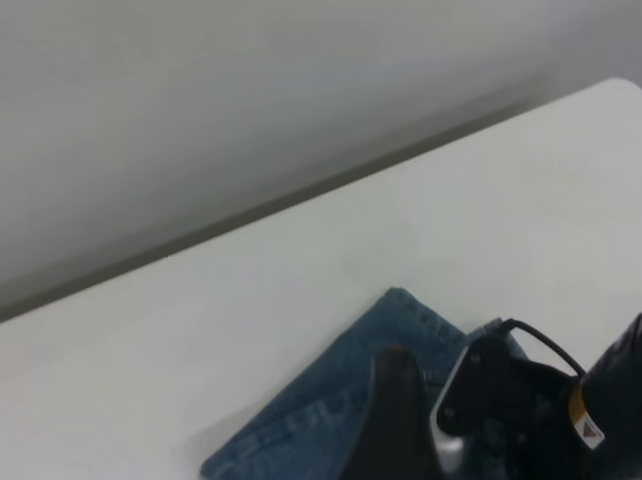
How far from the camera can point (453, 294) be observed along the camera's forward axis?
612mm

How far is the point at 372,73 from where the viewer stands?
2.087 ft

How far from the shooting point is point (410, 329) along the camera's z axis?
0.565 meters

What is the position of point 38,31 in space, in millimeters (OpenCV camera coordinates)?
(-172, -128, 418)

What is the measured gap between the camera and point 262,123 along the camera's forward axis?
61.2 cm

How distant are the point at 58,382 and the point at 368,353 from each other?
236 mm

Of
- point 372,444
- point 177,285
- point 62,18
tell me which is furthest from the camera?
point 177,285

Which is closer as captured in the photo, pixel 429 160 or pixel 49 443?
pixel 49 443

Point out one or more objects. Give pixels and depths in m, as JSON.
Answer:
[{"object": "pants", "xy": [309, 438], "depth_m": 0.471}]

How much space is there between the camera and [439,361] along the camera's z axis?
542 mm

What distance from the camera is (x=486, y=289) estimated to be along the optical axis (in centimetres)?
62.1

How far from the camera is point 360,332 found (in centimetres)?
56.3

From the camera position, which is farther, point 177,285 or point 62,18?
point 177,285

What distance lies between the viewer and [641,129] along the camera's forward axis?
2.547ft

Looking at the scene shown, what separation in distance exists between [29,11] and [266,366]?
30.4cm

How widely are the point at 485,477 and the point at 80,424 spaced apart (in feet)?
0.953

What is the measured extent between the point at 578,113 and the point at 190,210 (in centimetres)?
44.7

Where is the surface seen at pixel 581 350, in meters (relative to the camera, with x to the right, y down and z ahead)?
(0.230, 0.098, 0.602)
